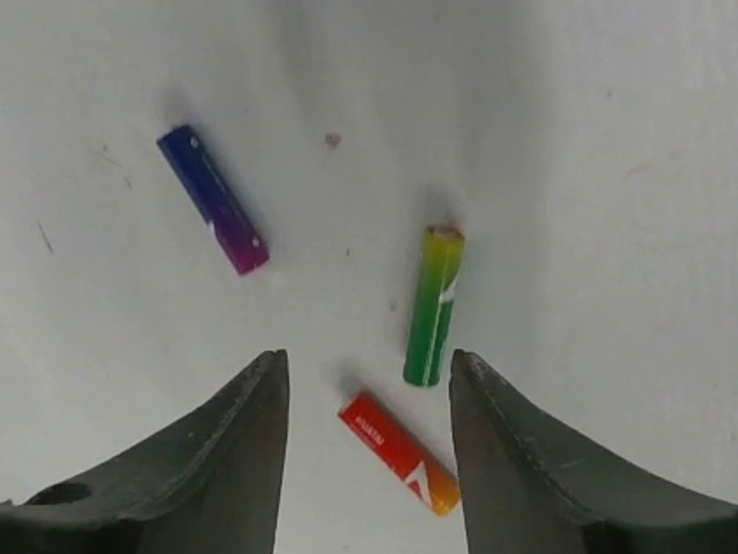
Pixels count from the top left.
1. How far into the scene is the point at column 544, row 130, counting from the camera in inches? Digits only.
6.3
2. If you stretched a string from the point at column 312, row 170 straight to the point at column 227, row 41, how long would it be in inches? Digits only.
1.5
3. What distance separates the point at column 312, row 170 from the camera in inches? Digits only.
7.1
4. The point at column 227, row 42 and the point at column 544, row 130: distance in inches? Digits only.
3.2
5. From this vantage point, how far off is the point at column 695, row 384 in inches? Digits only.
6.6
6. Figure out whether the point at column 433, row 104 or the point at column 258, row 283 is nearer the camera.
point at column 433, row 104
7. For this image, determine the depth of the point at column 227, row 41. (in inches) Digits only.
6.9
